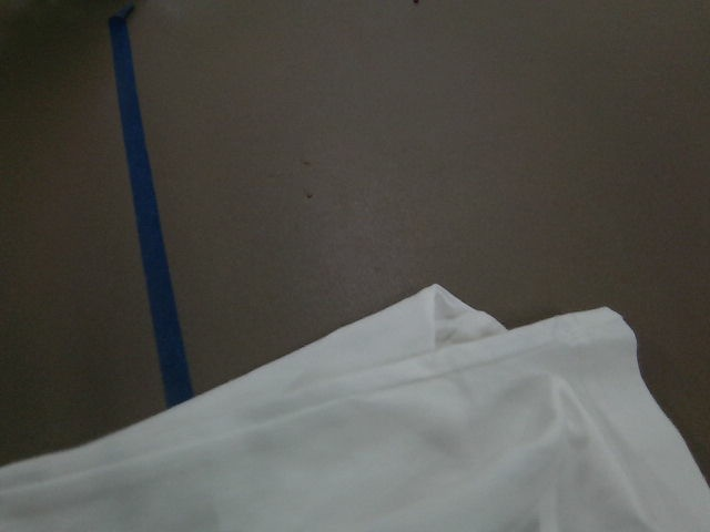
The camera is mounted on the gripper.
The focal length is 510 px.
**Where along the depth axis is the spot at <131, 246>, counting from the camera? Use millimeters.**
227 millimeters

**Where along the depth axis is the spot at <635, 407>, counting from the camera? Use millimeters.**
199 millimeters

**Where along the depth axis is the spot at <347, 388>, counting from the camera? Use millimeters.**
197 millimeters

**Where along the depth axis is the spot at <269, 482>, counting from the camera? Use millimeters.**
176 millimeters

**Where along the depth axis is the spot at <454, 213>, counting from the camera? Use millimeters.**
248 millimeters

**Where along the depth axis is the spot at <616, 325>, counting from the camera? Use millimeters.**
215 millimeters

